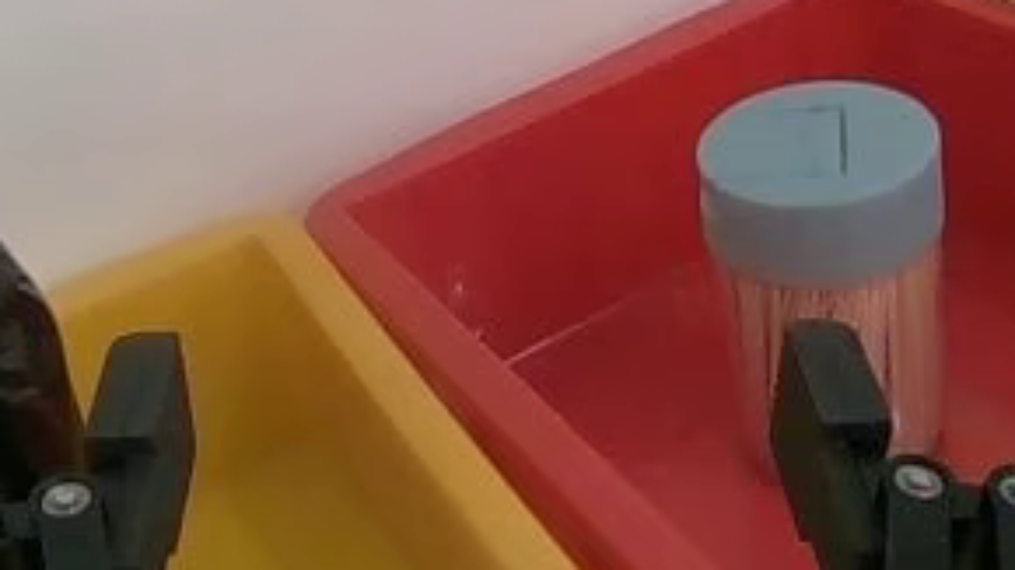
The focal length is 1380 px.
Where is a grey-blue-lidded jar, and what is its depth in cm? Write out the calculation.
Pixel: (817, 173)
Endpoints: (722, 275), (935, 261)
Apparent span = √((935 − 722)² + (275 − 261)²) = 213 px
True span ≈ 4.4 cm
Depth = focal length × true span ÷ apparent span = 1380 × 4.4 ÷ 213 = 28.5 cm
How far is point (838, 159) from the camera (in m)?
0.290
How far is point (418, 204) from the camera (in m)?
0.361
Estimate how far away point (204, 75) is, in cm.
33.3
